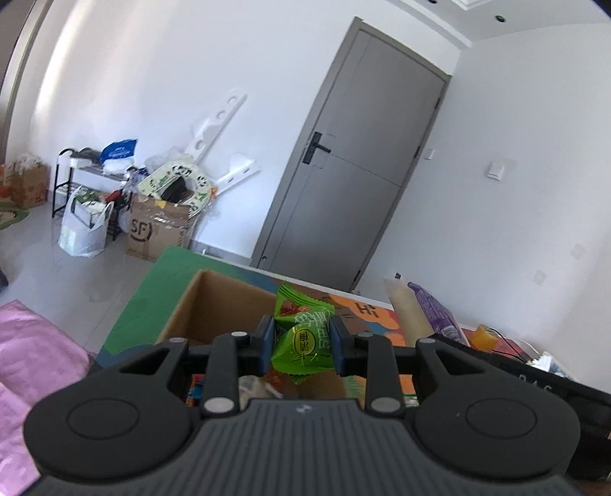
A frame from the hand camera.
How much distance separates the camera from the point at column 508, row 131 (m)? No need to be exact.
1.10 metres

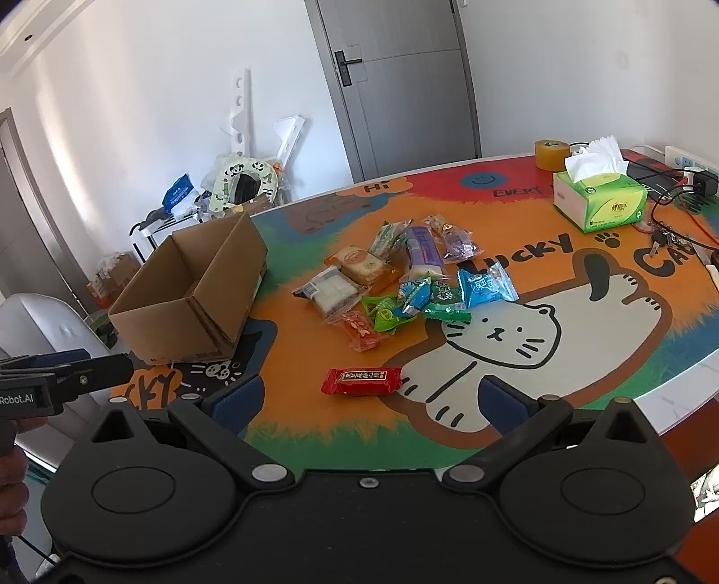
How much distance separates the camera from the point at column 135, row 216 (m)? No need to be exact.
2.03 metres

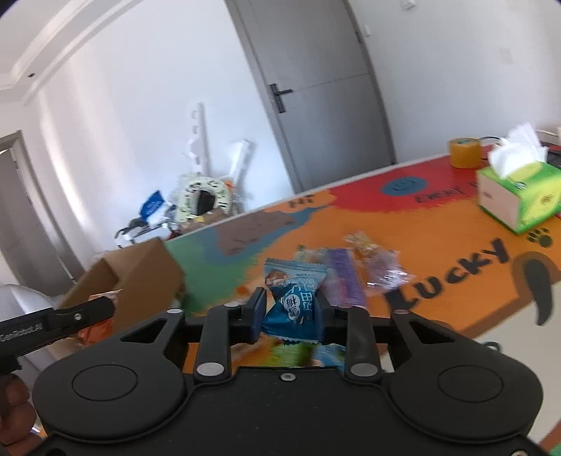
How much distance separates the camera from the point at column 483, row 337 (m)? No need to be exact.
0.17 metres

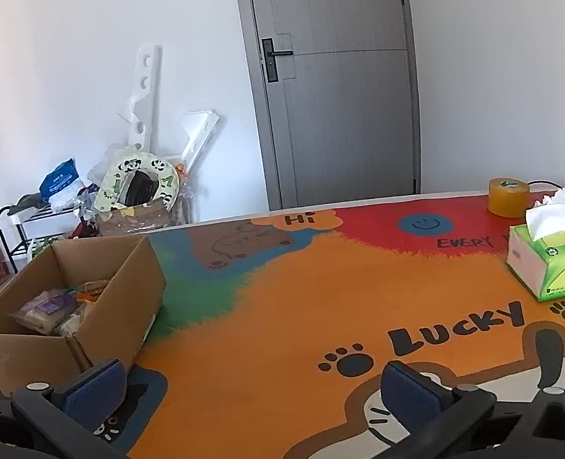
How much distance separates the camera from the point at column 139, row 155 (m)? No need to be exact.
1.69 metres

